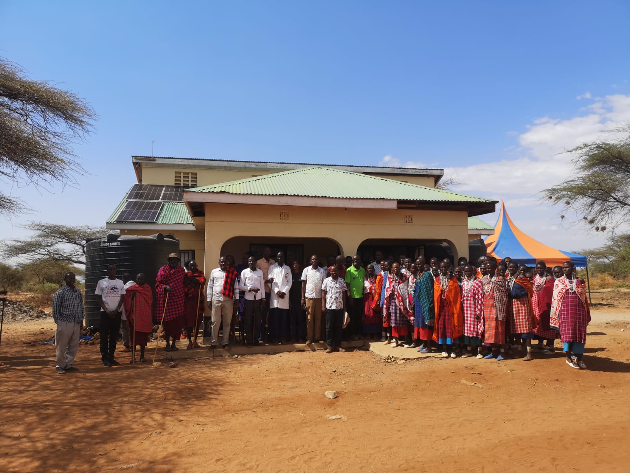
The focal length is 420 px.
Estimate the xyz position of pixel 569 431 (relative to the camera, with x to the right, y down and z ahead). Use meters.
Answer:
(2.61, 2.00, 4.30)

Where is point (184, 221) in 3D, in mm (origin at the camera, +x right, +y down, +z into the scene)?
(-4182, -484, 13406)

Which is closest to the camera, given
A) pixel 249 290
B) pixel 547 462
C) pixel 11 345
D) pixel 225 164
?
pixel 547 462

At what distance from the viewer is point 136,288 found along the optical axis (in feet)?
25.1

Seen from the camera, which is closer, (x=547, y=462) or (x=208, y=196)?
(x=547, y=462)

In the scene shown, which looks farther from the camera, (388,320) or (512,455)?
(388,320)

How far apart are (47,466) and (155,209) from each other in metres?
11.5

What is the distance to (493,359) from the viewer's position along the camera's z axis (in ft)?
23.4

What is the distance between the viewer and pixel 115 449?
3934 mm

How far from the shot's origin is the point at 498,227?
16641mm

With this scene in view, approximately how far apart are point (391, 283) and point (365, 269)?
3.34 ft

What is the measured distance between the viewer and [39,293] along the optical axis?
25.5 metres

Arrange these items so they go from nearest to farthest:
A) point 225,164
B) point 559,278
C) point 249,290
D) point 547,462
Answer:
point 547,462 → point 559,278 → point 249,290 → point 225,164

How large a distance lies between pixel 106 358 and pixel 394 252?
8961 mm

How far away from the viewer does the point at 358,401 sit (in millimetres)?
5270

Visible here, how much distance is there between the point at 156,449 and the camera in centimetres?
391

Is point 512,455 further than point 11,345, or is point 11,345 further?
point 11,345

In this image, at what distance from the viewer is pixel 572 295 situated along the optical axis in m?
6.44

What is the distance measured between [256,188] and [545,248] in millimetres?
10943

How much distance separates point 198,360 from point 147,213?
301 inches

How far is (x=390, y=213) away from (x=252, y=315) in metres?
4.30

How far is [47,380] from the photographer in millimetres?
6254

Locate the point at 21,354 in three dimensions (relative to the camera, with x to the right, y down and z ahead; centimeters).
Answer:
(-607, 244, 867)
